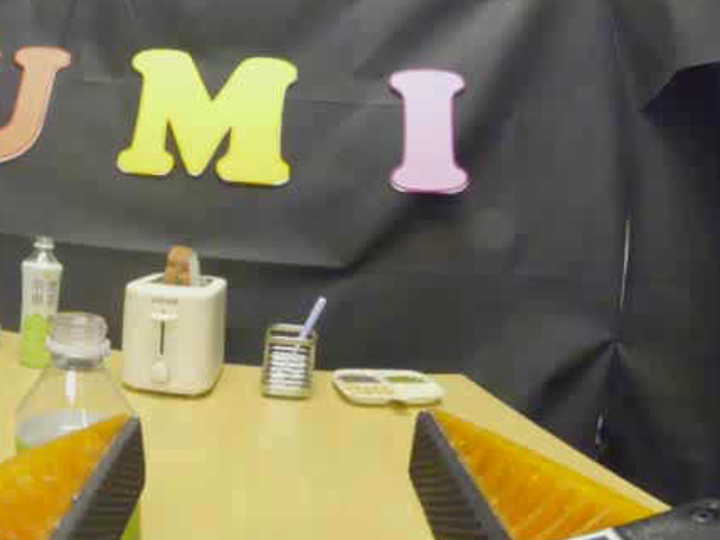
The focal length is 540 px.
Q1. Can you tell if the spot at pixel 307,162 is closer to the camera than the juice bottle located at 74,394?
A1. No.

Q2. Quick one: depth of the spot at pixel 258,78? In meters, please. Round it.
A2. 0.99

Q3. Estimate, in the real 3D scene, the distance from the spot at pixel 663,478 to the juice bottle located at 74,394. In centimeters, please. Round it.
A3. 101

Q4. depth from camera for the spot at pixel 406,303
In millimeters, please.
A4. 1042

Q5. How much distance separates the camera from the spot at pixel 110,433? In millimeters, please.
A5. 132

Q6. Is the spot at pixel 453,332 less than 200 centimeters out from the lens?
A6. Yes.

